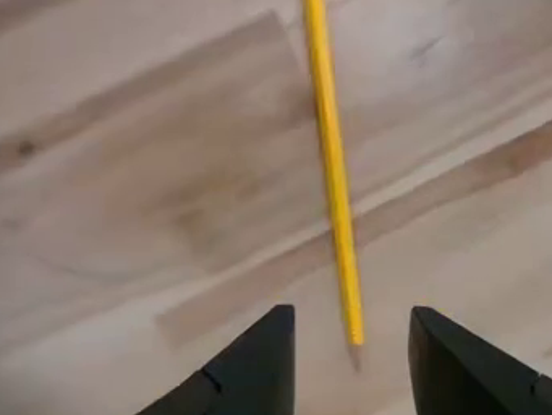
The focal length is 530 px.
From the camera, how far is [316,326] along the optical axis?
22.9 cm

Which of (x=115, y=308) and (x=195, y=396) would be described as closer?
(x=195, y=396)

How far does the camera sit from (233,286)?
0.22m

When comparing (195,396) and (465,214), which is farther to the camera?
(465,214)

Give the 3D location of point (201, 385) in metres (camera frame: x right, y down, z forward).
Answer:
(-0.010, 0.024, 0.070)

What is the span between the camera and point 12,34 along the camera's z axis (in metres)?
0.20

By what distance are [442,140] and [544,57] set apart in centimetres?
5.8

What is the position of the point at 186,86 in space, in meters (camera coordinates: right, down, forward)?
(-0.034, -0.046, 0.208)

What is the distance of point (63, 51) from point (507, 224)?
19.7 cm

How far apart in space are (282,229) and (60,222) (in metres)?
0.09

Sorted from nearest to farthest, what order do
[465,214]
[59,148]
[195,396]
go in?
[195,396]
[59,148]
[465,214]

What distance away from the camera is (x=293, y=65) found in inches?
8.32

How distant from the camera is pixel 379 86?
21.6cm

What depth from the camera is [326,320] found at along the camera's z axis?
0.23m

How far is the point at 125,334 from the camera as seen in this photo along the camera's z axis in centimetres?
22.0

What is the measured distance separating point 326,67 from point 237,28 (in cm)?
3.7

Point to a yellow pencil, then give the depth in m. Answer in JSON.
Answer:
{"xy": [329, 138], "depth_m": 0.215}

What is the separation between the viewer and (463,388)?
0.245 feet
